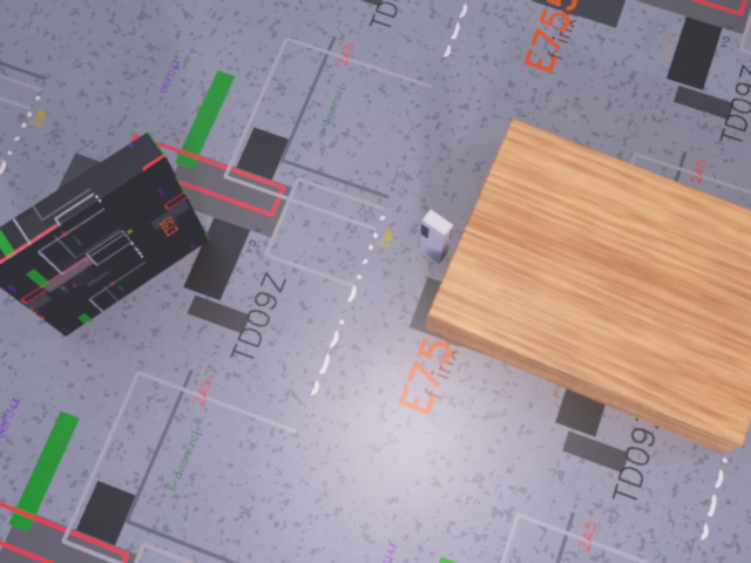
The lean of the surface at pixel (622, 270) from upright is 90 degrees.
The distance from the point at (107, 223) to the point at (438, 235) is 198mm.
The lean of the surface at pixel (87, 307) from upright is 0 degrees.
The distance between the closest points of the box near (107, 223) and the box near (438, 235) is 141mm.
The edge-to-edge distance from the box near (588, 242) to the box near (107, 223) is 157mm.
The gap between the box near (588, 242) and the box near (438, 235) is 6mm.
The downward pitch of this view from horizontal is 74 degrees.
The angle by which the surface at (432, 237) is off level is 90 degrees.
